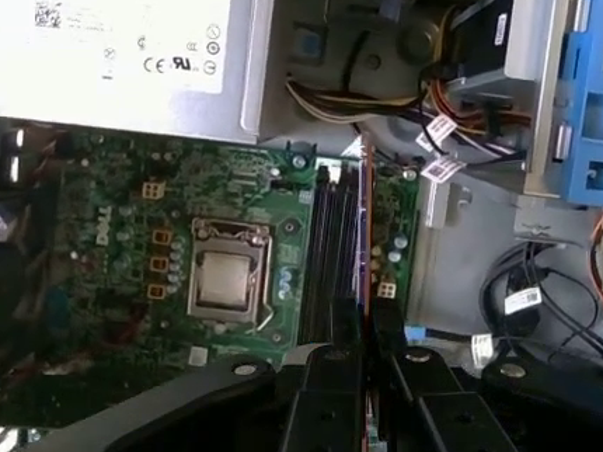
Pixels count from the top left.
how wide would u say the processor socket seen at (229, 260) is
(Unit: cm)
5.0 centimetres
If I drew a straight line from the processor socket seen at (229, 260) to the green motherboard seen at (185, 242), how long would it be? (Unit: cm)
3.1 centimetres
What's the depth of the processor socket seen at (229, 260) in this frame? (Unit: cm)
36.0 centimetres
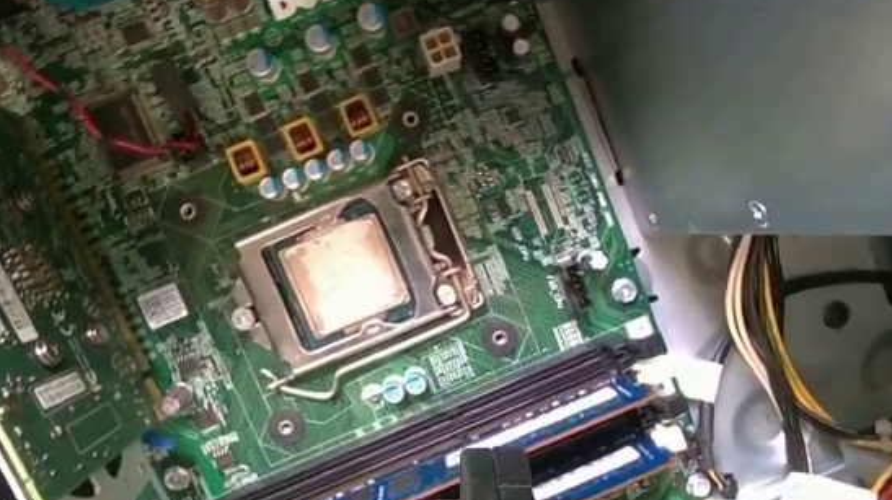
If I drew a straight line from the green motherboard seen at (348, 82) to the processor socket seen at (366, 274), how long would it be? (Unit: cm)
6.0 centimetres
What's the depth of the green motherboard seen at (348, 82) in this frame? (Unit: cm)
19.9 centimetres
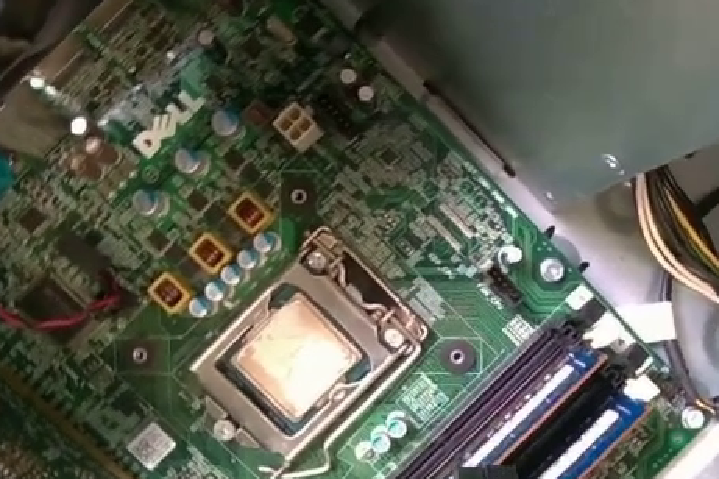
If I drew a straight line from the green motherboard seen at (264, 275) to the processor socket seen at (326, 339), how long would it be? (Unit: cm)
2.9 centimetres
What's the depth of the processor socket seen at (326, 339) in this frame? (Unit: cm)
20.2 centimetres
